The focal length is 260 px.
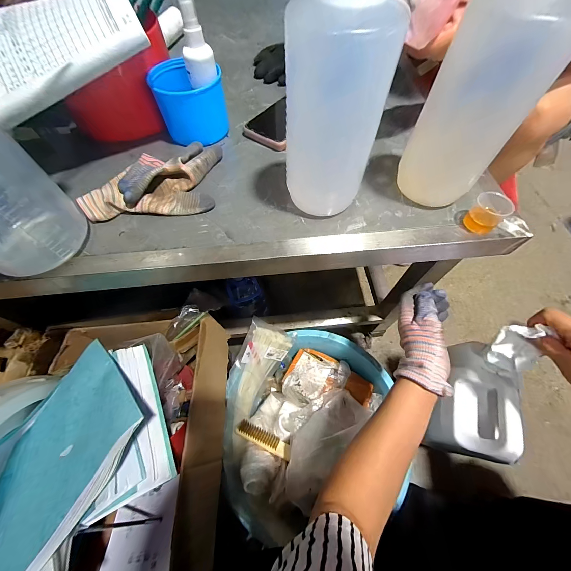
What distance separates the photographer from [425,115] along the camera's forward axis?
0.265 metres

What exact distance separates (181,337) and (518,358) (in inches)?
20.34

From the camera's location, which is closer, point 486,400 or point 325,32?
point 325,32

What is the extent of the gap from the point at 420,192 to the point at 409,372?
22.8 cm

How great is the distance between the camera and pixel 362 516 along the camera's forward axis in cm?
27.8

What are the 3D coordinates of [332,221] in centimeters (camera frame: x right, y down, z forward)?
(5.7, -7.7, 30.9)

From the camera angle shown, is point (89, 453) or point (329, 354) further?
point (329, 354)

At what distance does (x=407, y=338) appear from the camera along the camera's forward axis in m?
0.360

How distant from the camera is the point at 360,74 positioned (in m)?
0.201

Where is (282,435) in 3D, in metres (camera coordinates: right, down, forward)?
(-0.006, 0.286, 0.489)

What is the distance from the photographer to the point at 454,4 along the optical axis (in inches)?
9.43

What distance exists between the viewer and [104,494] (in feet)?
0.994

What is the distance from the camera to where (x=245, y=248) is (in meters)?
0.292

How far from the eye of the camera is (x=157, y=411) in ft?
1.241

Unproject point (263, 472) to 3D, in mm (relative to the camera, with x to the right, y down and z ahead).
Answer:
(-38, 331, 452)

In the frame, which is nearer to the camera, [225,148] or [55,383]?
[225,148]

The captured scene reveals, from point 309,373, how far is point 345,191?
0.400m

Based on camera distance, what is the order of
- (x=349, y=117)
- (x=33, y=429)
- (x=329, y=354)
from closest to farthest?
(x=349, y=117)
(x=33, y=429)
(x=329, y=354)

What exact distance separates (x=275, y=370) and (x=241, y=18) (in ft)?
2.743

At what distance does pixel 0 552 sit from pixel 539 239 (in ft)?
4.467

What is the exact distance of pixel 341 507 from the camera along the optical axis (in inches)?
11.03

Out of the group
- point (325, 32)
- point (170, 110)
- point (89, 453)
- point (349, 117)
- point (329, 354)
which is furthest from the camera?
point (329, 354)

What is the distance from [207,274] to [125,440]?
0.214 metres
